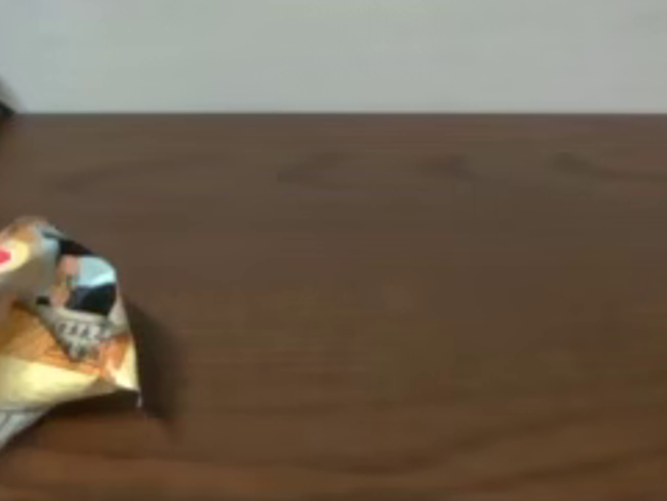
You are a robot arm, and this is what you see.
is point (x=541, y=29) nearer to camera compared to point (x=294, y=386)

No

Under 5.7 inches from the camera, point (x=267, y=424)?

No

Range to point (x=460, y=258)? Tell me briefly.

Roughly 17.9 inches from the viewpoint.

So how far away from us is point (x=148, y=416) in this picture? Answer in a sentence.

Its depth is about 13.8 inches.

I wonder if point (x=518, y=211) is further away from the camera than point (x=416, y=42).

No

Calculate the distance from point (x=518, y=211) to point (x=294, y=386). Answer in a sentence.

They're about 7.5 inches apart.

